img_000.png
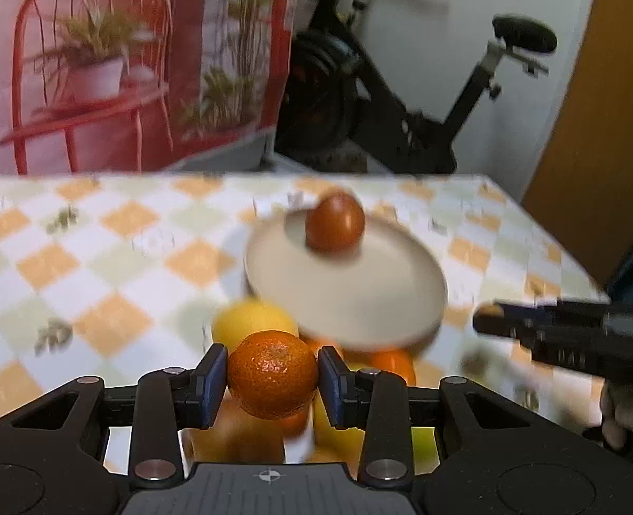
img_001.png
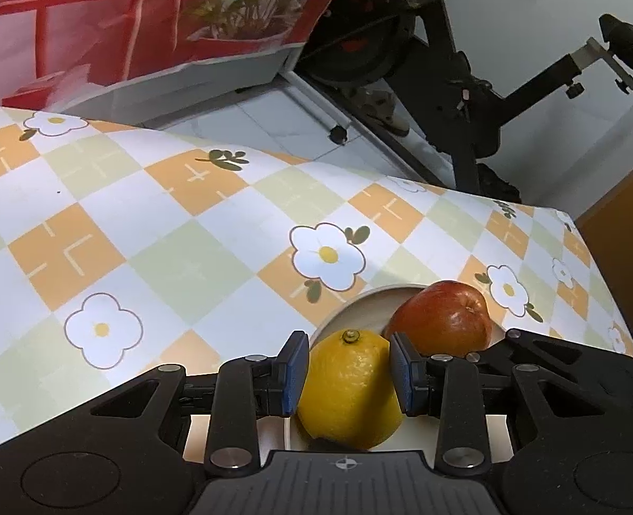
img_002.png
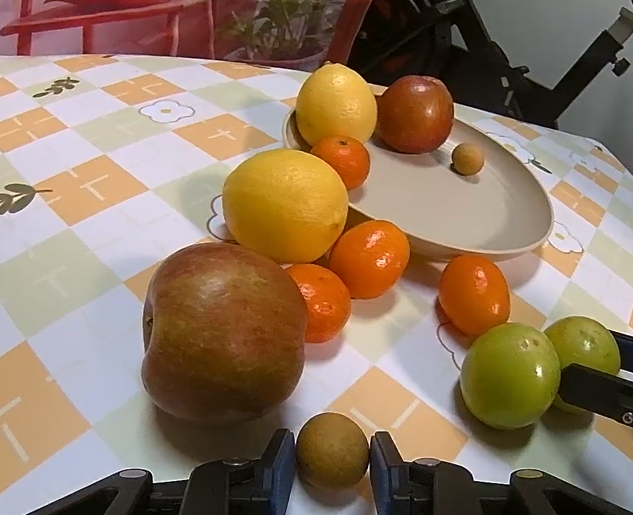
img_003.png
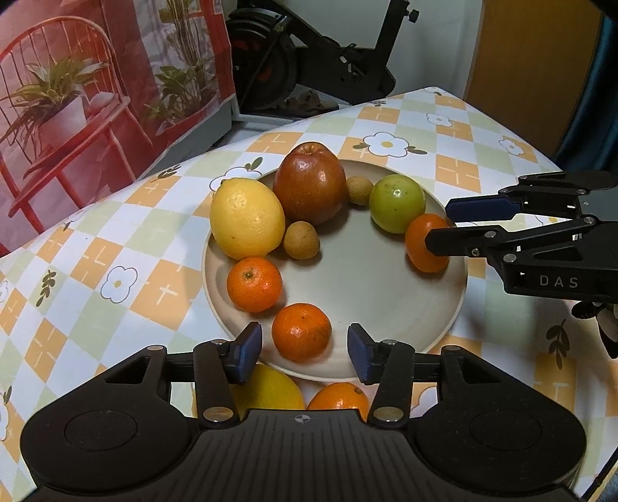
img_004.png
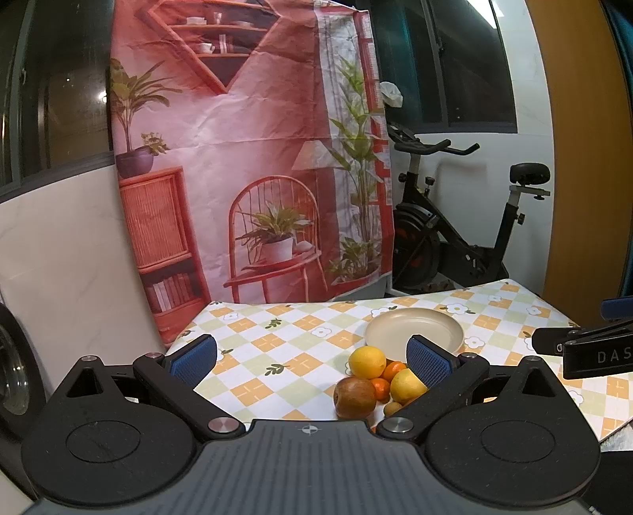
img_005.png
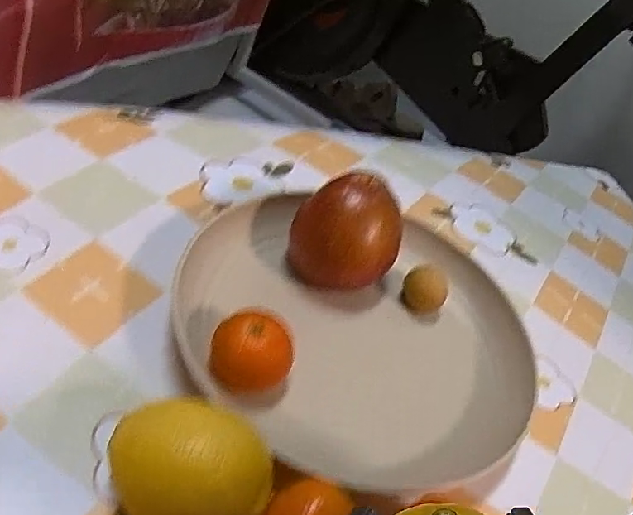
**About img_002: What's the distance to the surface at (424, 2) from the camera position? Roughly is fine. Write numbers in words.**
One hundred sixteen centimetres

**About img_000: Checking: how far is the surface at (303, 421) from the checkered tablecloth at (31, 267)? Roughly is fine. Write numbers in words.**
Twenty-nine centimetres

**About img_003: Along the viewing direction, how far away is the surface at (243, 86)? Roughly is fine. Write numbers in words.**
One hundred ten centimetres

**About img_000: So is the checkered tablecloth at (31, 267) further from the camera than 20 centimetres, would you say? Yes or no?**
Yes

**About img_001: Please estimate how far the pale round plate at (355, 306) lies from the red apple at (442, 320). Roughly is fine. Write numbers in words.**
Five centimetres

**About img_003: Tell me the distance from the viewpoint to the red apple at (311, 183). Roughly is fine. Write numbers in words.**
Twenty-one centimetres

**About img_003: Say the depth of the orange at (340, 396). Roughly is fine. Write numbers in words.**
Fourteen centimetres

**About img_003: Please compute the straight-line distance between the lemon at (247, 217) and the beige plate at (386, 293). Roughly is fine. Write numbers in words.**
Eleven centimetres

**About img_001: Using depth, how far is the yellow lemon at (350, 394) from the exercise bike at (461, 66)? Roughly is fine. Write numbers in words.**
Eighty-eight centimetres

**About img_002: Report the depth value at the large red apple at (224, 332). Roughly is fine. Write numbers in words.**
Fourteen centimetres

